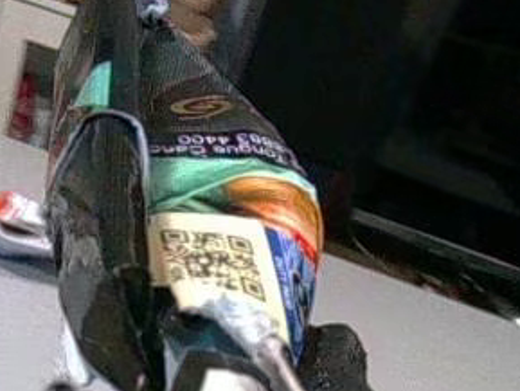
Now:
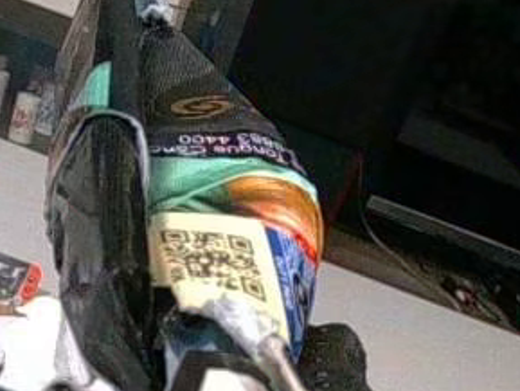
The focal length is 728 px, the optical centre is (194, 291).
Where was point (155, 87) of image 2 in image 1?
on the gripper
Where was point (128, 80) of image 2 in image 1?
on the gripper
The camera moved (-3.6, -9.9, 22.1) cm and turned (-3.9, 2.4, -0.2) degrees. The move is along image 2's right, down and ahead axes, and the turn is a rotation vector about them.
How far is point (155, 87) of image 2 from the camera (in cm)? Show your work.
Match in image 1: it moves with the camera, so can't triangulate
Depth: about 11.1 cm
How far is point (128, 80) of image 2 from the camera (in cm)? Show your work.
Match in image 1: it moves with the camera, so can't triangulate
Depth: about 9.5 cm
